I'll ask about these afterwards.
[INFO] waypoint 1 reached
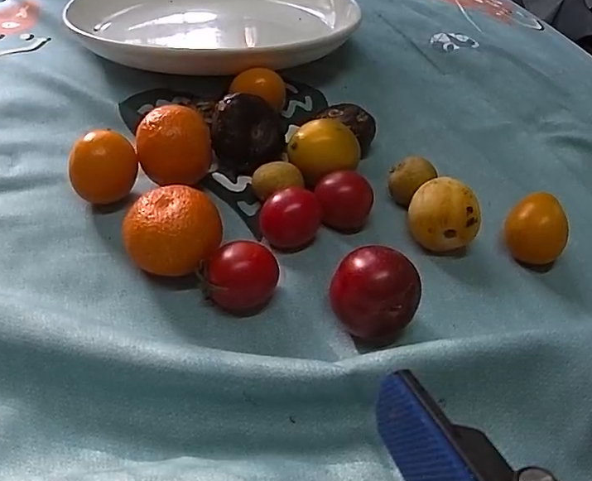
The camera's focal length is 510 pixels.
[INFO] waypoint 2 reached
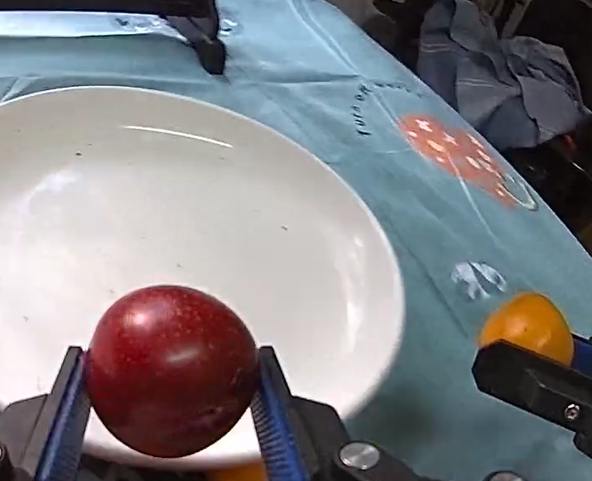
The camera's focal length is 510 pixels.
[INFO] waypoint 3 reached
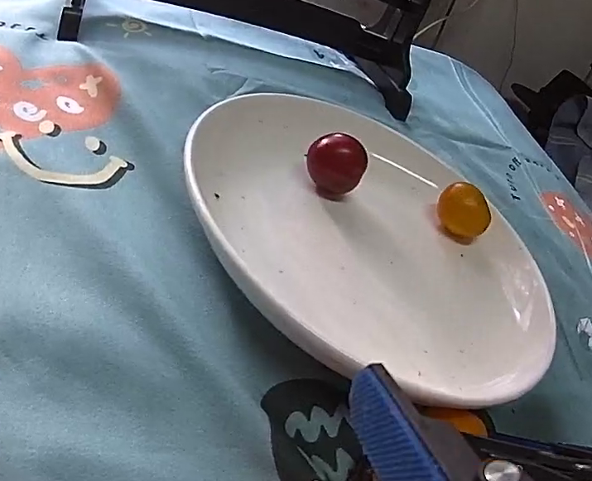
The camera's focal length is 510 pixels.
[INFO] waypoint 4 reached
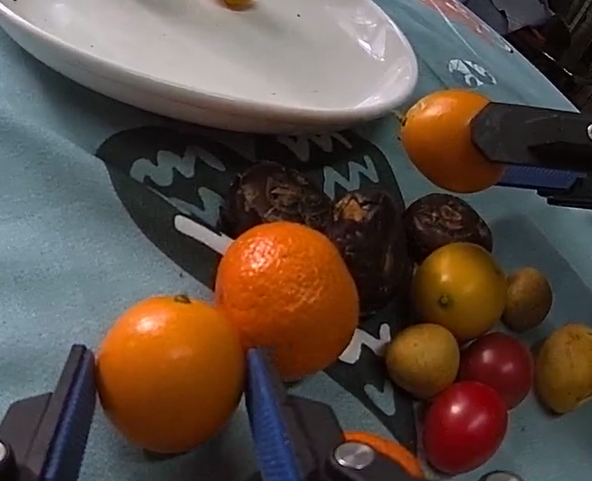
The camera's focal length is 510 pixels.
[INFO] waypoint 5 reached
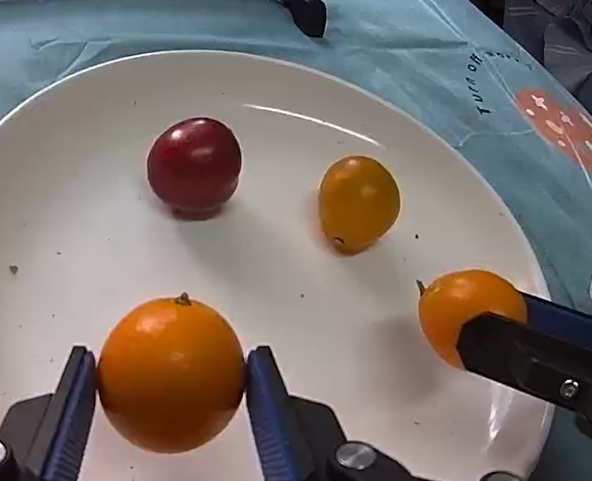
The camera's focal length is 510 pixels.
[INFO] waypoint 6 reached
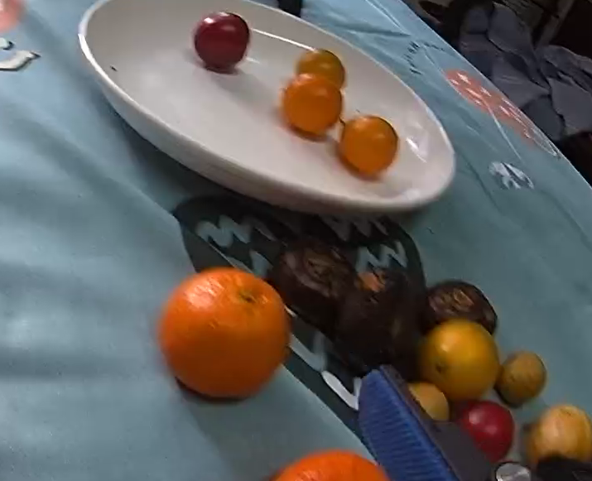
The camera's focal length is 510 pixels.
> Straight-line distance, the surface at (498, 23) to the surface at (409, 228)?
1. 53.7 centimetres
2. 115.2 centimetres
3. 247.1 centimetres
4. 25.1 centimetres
2
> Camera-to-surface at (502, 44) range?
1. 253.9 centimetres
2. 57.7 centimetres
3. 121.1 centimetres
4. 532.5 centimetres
3
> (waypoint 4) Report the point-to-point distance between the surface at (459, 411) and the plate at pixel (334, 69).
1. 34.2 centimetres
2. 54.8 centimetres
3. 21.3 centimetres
3
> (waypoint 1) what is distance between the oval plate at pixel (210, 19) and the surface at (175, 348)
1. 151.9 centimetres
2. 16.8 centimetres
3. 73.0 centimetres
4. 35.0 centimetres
4
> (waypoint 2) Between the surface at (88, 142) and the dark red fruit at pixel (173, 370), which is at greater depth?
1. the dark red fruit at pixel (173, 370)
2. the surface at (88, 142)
2
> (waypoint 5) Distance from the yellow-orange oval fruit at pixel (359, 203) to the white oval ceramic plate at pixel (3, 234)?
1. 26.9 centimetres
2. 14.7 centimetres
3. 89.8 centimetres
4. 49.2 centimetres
2
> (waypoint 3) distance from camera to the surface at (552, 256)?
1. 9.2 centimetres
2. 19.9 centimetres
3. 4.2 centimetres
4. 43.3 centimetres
4
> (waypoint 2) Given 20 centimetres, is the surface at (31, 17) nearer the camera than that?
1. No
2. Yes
1
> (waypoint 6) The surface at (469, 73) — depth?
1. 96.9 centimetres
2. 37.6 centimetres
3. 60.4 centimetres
3
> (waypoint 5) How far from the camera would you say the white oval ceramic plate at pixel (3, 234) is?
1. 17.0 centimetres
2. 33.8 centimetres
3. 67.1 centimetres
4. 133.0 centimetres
1
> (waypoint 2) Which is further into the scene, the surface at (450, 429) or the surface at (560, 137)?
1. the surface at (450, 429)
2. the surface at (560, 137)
2
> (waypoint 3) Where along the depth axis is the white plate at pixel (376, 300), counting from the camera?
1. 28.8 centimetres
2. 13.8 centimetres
1
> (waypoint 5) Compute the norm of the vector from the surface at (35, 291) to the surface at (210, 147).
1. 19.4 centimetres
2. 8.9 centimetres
2
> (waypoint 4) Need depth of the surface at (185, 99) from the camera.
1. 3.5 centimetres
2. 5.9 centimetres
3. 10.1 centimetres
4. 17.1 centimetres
4
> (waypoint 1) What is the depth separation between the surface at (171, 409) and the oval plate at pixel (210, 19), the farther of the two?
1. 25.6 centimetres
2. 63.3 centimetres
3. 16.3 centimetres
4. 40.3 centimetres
1
